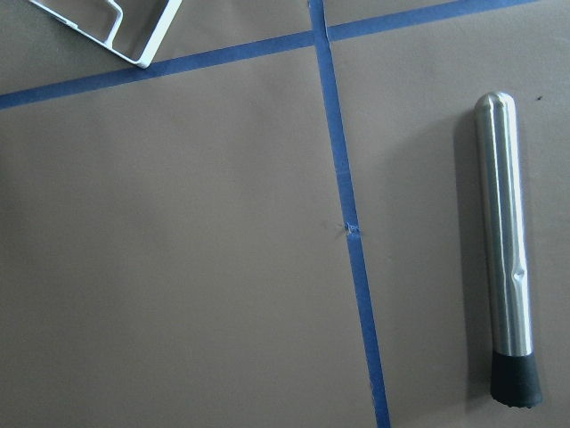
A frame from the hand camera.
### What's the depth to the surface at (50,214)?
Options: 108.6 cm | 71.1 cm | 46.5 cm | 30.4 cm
30.4 cm

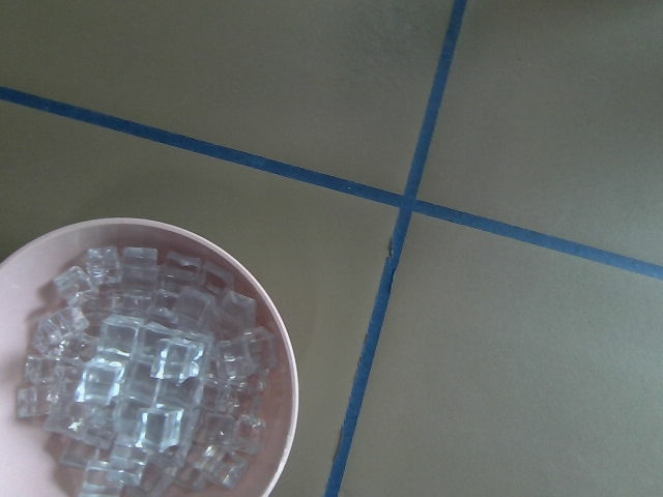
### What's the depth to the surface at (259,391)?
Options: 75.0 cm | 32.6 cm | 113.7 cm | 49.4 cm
32.6 cm

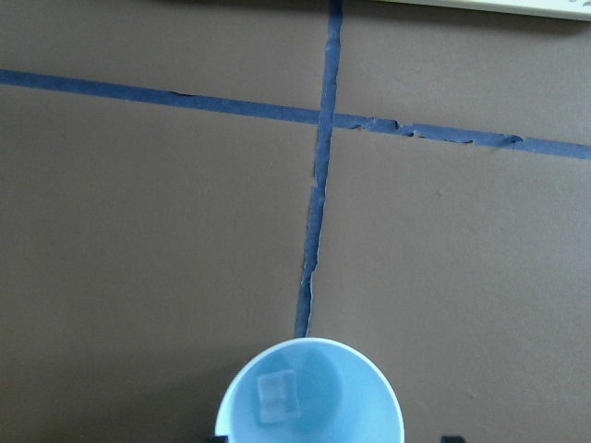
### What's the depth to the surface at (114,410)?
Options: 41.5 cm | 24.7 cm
24.7 cm

